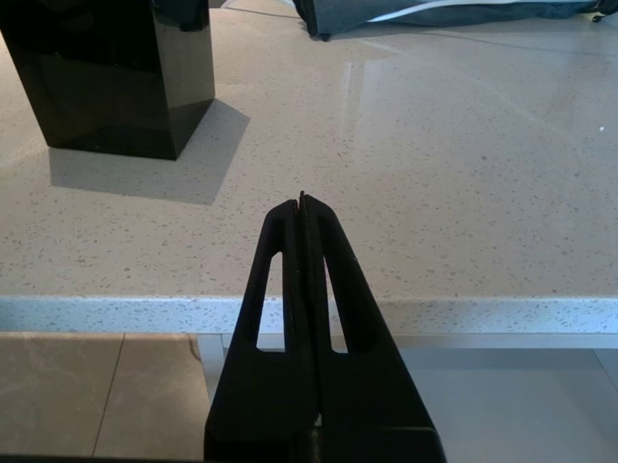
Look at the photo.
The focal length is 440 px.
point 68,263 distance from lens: 28.1cm
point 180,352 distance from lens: 121.6cm
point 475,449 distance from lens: 106.8cm
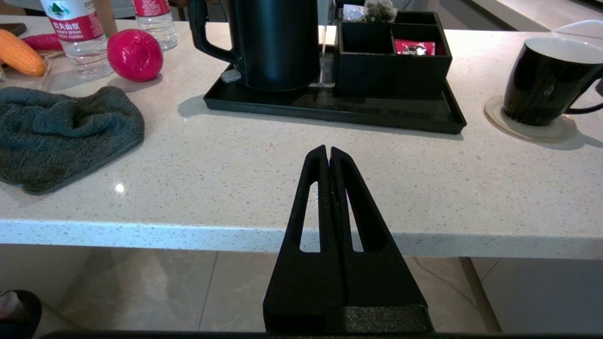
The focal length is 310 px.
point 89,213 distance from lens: 30.3cm
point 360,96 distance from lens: 47.5cm
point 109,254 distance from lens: 125.9cm
